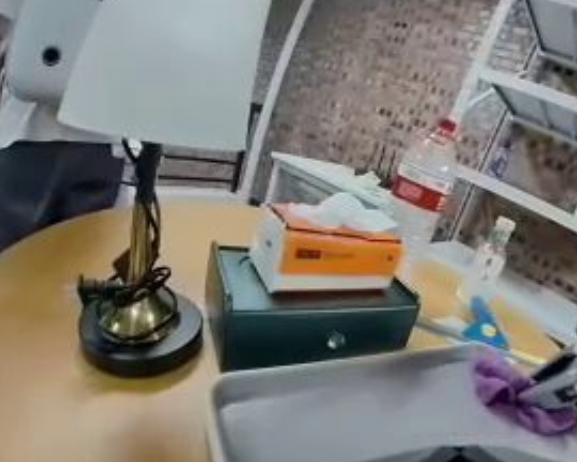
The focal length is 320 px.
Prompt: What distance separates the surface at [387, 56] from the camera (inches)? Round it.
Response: I'd say 88 in.

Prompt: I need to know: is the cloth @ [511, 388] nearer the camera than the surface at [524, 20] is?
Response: Yes

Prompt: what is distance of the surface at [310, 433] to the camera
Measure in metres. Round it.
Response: Around 0.26 m.

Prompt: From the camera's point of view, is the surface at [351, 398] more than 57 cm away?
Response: No

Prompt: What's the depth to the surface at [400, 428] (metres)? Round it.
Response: Its depth is about 0.27 m.

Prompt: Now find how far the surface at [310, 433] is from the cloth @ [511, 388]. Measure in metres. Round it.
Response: Just about 0.24 m.

